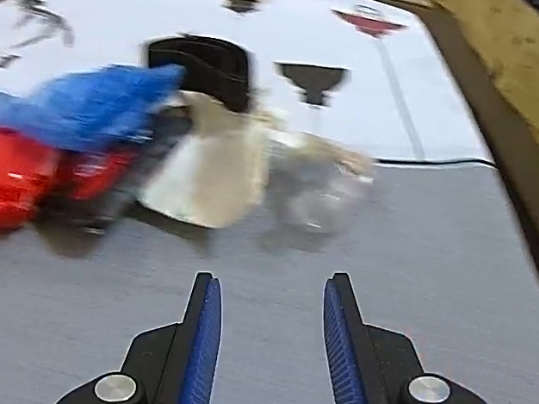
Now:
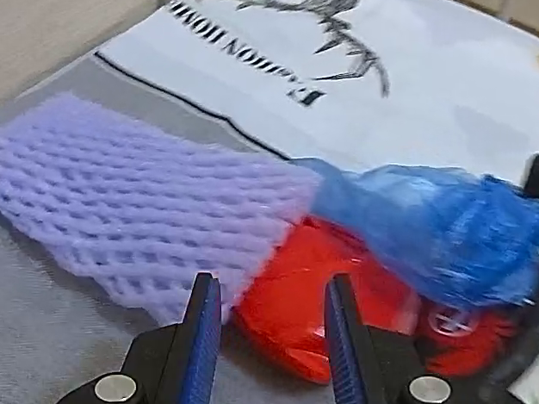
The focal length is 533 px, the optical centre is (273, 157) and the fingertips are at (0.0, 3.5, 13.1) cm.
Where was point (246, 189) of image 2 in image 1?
out of view
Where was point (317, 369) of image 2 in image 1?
out of view
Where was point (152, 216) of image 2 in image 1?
out of view
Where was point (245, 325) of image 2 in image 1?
out of view
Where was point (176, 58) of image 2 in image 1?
out of view
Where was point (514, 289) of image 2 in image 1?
[121, 127]
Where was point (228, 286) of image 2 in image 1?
out of view
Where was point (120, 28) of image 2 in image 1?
out of view
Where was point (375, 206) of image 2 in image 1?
[25, 103]
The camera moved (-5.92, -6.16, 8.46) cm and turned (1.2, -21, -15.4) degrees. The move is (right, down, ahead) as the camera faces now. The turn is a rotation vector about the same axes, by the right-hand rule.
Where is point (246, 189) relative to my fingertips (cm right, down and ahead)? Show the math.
In image 1: out of view, so can't triangulate
Depth by eye: about 19.7 cm
Right of the camera = (x - centre x) * depth / focal length = (246 - 273) * 19.7 / 533 = -1.0 cm
Down from the camera = (y - centre y) * depth / focal length = (189 - 157) * 19.7 / 533 = 1.2 cm
Offset = (right, down, depth) - fingertips = (-1.0, 1.2, 19.7) - (0.0, 3.5, 13.1) = (-1.0, -2.3, 6.6) cm
Is that point where the fingertips would close? no
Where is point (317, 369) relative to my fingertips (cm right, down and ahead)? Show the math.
In image 1: out of view, so can't triangulate
Depth by eye: about 15.8 cm
Right of the camera: about 1.4 cm
Down from the camera: about 6.7 cm
Offset = (right, down, depth) - fingertips = (1.4, 6.7, 15.8) - (0.0, 3.5, 13.1) = (1.4, 3.2, 2.7) cm
Is that point where the fingertips would close? no
